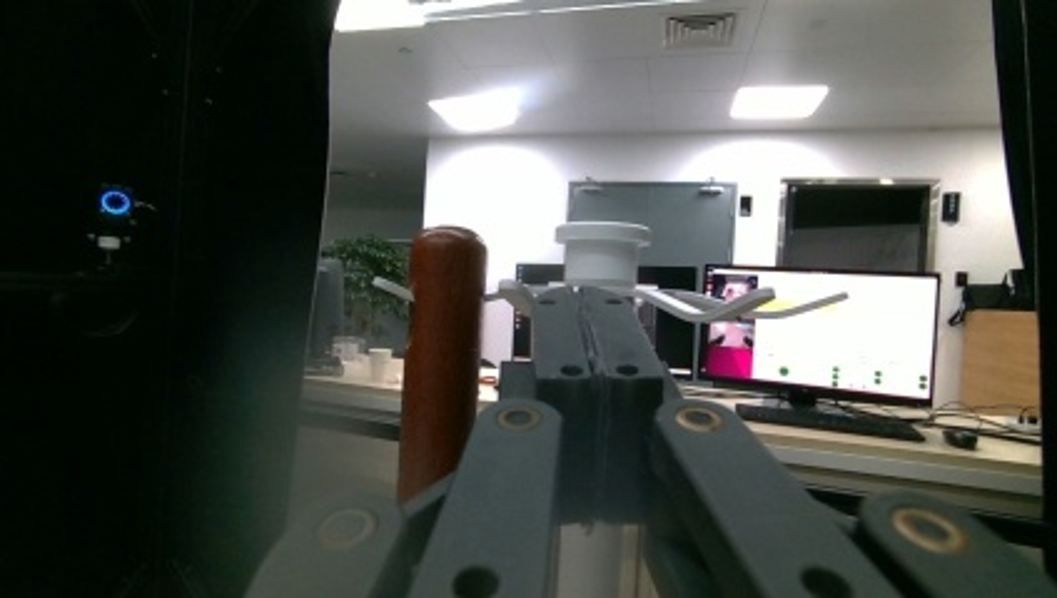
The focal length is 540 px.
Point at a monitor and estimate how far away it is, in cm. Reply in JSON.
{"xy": [848, 352], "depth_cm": 147.1}
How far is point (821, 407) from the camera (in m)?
1.551
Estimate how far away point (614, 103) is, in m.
4.148
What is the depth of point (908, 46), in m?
3.079
